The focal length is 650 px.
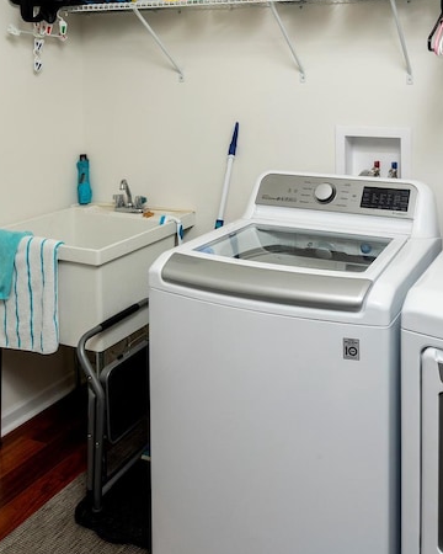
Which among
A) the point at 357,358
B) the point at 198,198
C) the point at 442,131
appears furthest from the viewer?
the point at 198,198

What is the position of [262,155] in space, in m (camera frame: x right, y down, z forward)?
(0.16, -0.47, 2.47)

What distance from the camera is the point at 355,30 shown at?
2.19m

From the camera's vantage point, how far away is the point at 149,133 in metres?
2.70

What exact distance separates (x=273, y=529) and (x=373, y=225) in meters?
0.89

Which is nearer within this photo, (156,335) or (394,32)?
(156,335)

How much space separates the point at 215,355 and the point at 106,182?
1467mm

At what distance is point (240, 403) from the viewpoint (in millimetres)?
1621

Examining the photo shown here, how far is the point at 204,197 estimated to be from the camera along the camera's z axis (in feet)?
8.64

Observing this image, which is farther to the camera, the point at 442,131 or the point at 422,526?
the point at 442,131

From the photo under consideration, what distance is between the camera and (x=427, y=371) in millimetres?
1407

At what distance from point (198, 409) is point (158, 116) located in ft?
4.58

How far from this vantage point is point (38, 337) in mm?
2378

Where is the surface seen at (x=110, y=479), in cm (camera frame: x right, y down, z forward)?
(-37, 67, 233)

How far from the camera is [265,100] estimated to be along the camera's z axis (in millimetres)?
2411

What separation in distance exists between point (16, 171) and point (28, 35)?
54 cm

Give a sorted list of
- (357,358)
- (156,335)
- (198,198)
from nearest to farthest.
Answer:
(357,358)
(156,335)
(198,198)

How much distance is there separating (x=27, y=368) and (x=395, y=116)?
5.84 ft

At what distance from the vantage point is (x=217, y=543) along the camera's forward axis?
1.76 m

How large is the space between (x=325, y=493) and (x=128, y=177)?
1.67 meters

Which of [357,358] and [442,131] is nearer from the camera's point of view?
[357,358]

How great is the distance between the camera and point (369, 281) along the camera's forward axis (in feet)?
4.91

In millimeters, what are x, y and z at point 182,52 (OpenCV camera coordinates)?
(-157, -897, 2536)
